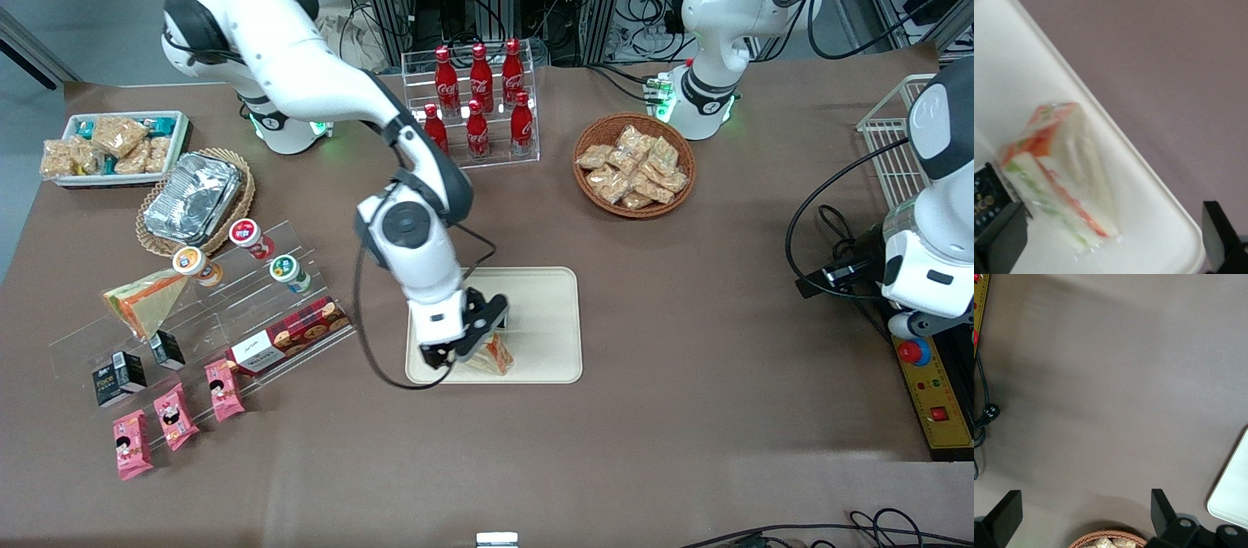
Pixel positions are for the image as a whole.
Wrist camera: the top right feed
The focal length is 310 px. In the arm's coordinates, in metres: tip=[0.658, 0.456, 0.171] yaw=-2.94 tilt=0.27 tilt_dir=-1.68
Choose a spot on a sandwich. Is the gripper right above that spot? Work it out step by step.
Sandwich: pixel (1065, 171)
Where the gripper would land: (1115, 170)
Gap right in the image ≈ -0.040 m
Gap up in the image ≈ 0.007 m
Image right, in the arm's axes = (cos(yaw), sin(yaw)) = (cos(-2.94), sin(-2.94)) = (-0.980, -0.200)
Image up, in the arm's axes = (-sin(yaw), cos(yaw)) = (0.200, -0.980)
Move = gap right * image right + gap up * image up = -0.040 * (-0.980, -0.200) + 0.007 * (0.200, -0.980) = (0.041, 0.001) m
Target = tip + move = (0.658, 0.456) + (0.041, 0.001) = (0.699, 0.457) m
Length of the move = sqrt(0.041^2 + 0.001^2) = 0.041 m
Lined up (within 0.02 m)? 0.041 >= 0.02, so no
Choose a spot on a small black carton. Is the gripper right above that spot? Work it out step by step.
Small black carton: pixel (976, 198)
Where the gripper would land: (1115, 170)
Gap right in the image ≈ -0.126 m
Gap up in the image ≈ -0.019 m
Image right, in the arm's axes = (cos(yaw), sin(yaw)) = (cos(-2.94), sin(-2.94)) = (-0.980, -0.200)
Image up, in the arm's axes = (-sin(yaw), cos(yaw)) = (0.200, -0.980)
Move = gap right * image right + gap up * image up = -0.126 * (-0.980, -0.200) + (-0.019) * (0.200, -0.980) = (0.120, 0.044) m
Target = tip + move = (0.658, 0.456) + (0.120, 0.044) = (0.778, 0.500) m
Length of the move = sqrt(0.120^2 + 0.044^2) = 0.128 m
Lined up (within 0.02 m)? 0.128 >= 0.02, so no
